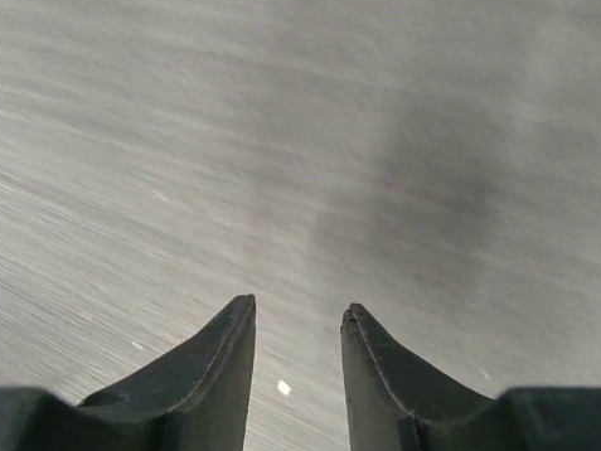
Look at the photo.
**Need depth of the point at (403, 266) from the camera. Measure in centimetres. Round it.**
17

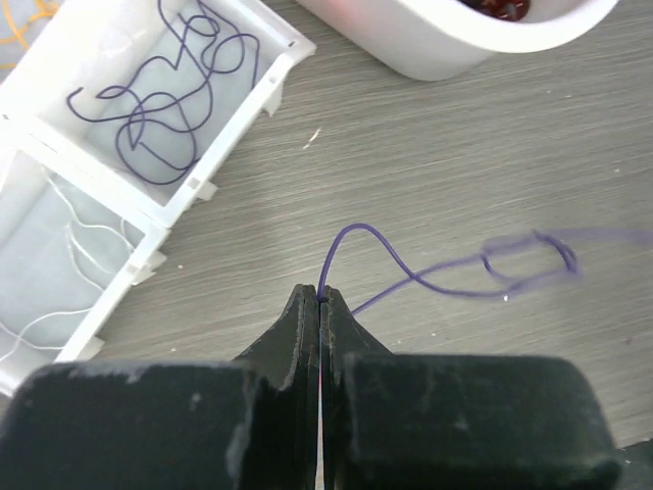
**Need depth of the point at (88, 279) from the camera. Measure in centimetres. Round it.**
33

